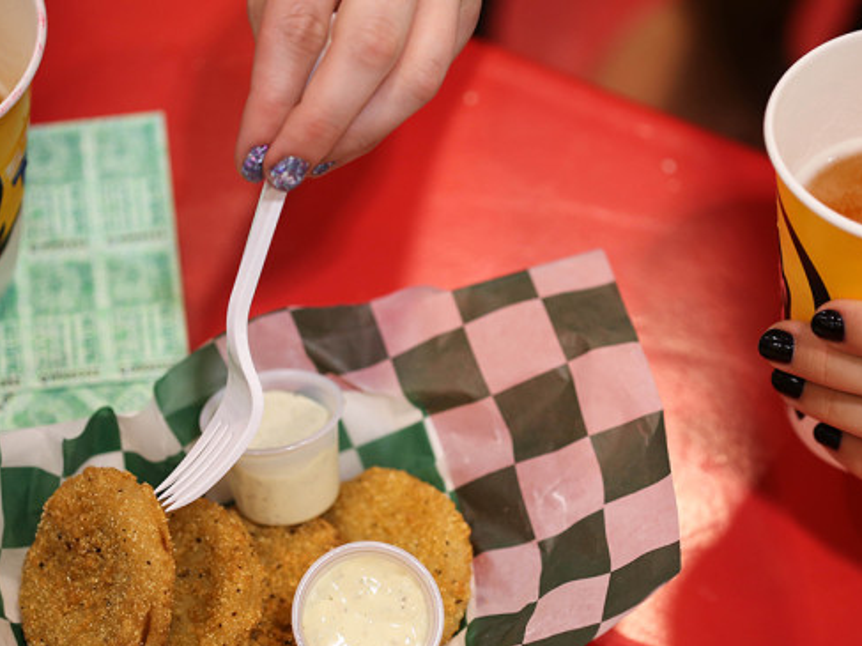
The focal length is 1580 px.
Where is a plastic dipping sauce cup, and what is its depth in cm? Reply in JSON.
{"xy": [289, 450], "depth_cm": 51.1}
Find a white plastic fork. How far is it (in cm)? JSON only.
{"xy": [239, 376], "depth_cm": 50.3}
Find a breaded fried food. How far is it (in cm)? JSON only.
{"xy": [98, 592], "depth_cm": 49.3}
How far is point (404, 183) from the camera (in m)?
0.641
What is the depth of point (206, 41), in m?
0.677
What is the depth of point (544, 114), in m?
0.663
